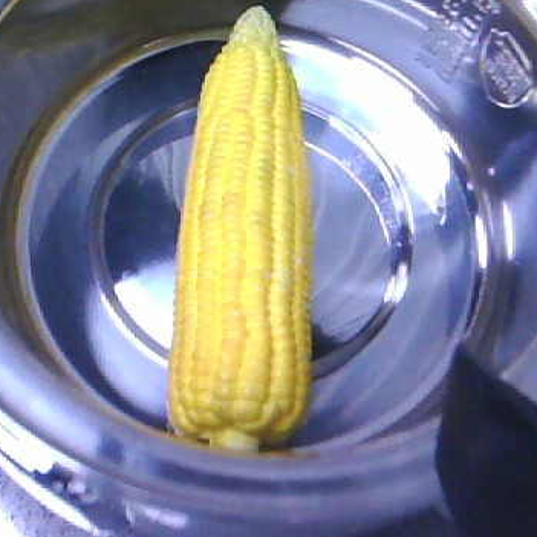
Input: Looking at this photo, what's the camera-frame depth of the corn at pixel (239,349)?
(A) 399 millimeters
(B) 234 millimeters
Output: B
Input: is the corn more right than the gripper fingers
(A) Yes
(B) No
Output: A
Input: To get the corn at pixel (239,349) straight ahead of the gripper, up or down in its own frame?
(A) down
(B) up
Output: A
